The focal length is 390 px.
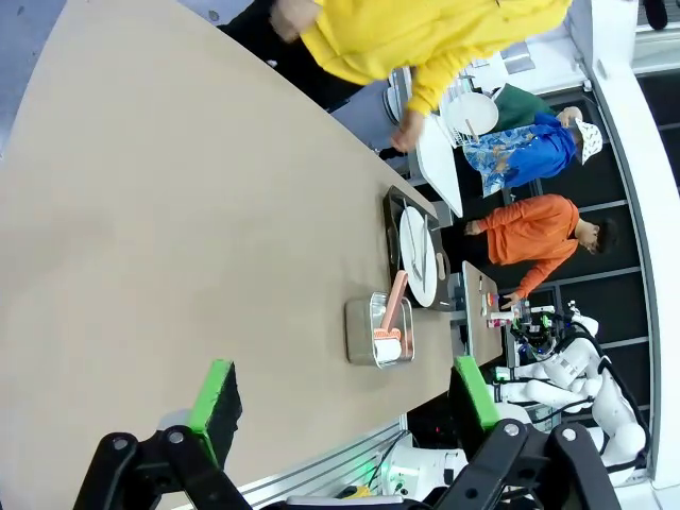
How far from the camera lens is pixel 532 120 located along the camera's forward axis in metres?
2.152

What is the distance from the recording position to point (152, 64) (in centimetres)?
36.4

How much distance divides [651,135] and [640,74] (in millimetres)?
857

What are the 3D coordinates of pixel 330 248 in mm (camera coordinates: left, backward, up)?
(14, -634, 21)

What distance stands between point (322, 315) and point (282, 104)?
1.110 feet

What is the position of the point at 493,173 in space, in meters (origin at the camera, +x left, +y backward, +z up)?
(-0.924, -2.149, 0.522)

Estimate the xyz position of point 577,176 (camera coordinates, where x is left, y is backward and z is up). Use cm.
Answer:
(-268.0, -370.3, 94.5)

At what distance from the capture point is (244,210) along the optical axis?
47.1 cm

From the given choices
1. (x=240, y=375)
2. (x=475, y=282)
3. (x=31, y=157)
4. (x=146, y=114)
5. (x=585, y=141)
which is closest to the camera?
(x=31, y=157)

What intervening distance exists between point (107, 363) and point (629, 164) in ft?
14.490

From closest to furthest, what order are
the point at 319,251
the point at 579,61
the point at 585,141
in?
the point at 319,251, the point at 585,141, the point at 579,61

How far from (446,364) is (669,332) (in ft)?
10.846

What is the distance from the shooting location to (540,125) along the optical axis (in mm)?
1955

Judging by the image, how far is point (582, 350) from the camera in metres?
1.045

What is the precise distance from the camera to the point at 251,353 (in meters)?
0.439

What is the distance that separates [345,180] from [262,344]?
382 millimetres

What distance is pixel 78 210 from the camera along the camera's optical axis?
0.920 ft

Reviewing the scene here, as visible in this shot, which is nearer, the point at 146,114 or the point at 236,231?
the point at 146,114

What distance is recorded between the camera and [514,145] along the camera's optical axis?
2030 millimetres

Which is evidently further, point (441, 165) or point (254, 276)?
point (441, 165)

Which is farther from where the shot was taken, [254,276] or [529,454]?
[254,276]

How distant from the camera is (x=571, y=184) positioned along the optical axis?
3749 mm

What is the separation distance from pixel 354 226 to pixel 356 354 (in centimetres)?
24.5
